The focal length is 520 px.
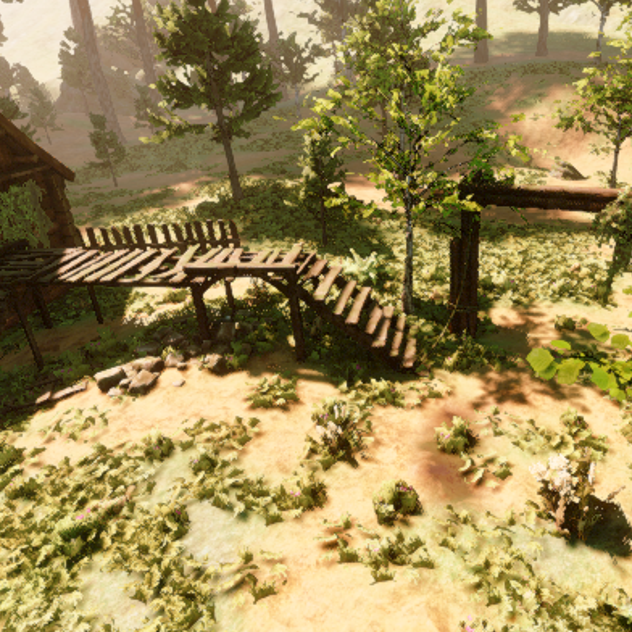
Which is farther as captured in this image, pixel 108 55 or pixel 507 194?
pixel 108 55

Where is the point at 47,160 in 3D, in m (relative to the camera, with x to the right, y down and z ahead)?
(-7.51, -4.44, 15.61)

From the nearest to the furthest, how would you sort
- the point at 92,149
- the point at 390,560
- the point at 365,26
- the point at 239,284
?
the point at 390,560, the point at 239,284, the point at 365,26, the point at 92,149

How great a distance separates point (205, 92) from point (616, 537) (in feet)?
65.6

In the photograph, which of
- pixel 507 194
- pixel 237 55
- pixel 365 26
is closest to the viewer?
pixel 507 194

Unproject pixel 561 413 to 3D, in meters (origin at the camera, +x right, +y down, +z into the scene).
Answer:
(4.41, 1.74, 8.79)

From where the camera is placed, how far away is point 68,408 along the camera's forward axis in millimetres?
10145

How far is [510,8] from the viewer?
168ft

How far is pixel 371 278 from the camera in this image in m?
13.4

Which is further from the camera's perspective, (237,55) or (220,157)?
(220,157)

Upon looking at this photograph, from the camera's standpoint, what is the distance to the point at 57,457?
29.9ft

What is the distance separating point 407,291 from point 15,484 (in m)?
7.96

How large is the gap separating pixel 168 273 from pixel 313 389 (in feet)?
12.6

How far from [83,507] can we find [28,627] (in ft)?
5.88

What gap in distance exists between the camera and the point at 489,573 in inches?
243

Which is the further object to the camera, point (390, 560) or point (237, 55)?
point (237, 55)

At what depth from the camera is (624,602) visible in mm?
5507

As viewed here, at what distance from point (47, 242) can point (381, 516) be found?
43.3ft

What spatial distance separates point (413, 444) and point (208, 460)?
3.31m

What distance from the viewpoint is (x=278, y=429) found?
9.08 m

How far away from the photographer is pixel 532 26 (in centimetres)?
4453

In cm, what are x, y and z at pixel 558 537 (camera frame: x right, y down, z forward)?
(318, 289, 646)

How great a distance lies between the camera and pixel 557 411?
884 cm
